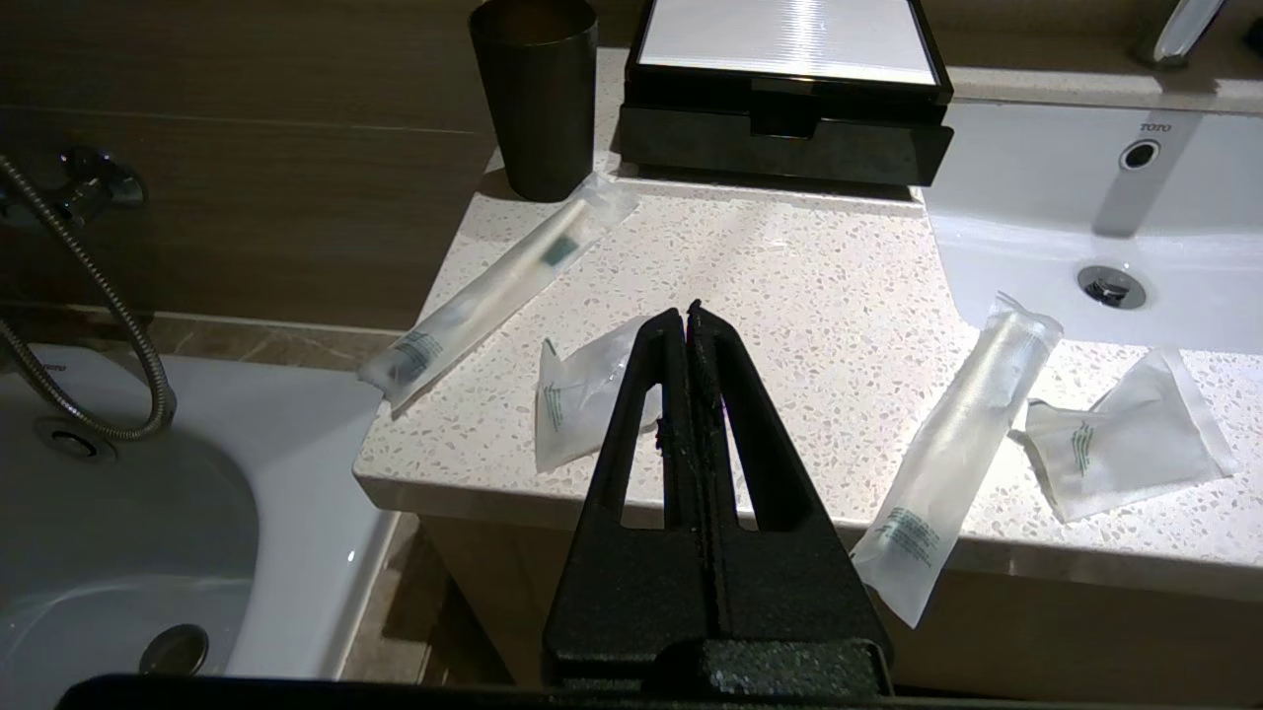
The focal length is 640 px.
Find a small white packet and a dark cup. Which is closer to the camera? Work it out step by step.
Small white packet: pixel (1133, 450), depth ≈ 29.6 cm
Dark cup: pixel (541, 129), depth ≈ 39.3 cm
Depths: 29.6 < 39.3
Closer to the camera: small white packet
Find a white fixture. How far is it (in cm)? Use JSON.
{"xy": [208, 529], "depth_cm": 79.6}
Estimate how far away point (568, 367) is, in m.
0.318
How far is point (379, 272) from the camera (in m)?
0.639
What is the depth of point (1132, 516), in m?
0.291
